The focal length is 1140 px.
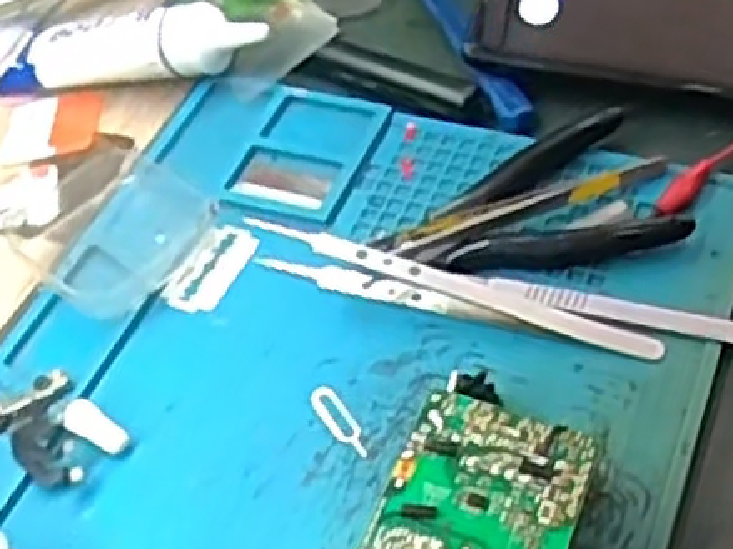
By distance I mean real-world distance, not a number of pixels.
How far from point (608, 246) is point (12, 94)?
0.28m

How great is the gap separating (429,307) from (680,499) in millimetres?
117

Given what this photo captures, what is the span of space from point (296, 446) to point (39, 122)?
0.22 meters

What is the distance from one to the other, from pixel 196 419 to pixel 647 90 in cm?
22.5

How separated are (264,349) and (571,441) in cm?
13.1

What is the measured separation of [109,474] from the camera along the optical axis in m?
0.39

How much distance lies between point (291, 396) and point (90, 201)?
0.431 feet

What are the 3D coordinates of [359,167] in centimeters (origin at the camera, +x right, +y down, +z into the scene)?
(-0.1, -4.4, 47.6)

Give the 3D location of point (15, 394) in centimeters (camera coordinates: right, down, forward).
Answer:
(-11.9, 4.2, 41.7)

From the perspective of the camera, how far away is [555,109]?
1.570 ft

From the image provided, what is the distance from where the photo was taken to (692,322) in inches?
15.36

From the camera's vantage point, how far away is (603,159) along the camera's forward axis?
1.506 ft

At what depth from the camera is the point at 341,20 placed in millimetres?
537

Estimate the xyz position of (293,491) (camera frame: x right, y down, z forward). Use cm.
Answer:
(-2.3, 7.2, 38.1)

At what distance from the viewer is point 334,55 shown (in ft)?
1.67

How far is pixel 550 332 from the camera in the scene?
1.306ft

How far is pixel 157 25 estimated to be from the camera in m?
0.51

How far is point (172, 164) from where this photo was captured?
476mm
